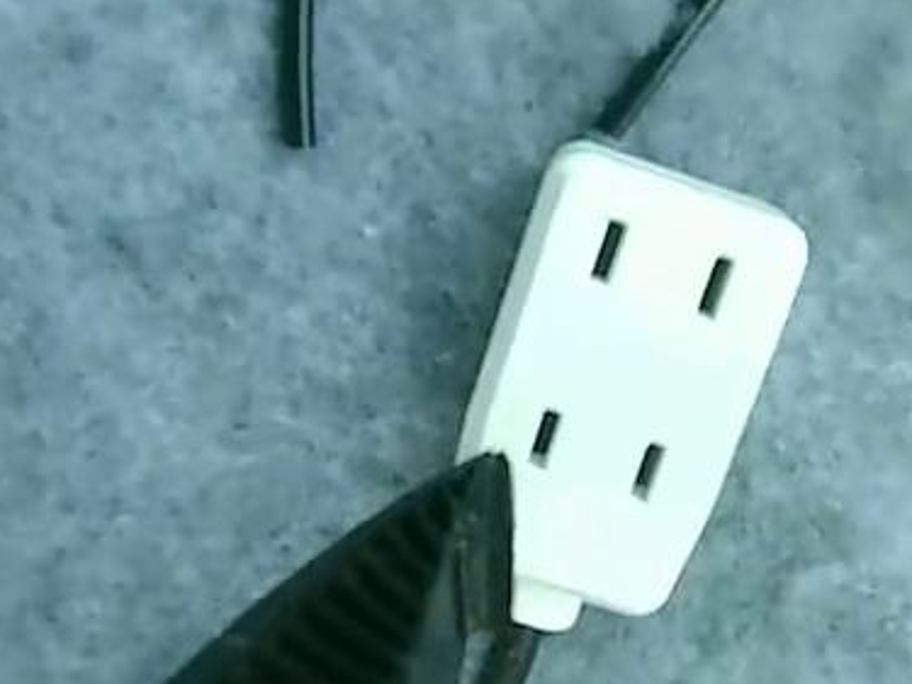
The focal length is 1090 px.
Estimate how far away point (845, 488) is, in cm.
14.3
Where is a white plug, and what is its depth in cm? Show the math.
Pixel: (655, 276)
Opposite edges: (531, 623), (690, 179)
Size in the image = √((690 - 531)² + (623 - 179)²) = 472 px
Actual size ≈ 5.6 cm
Depth = focal length × actual size / size in the image = 1090 × 5.6 / 472 = 12.9 cm
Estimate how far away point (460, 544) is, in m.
0.111
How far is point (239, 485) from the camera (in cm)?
13.3
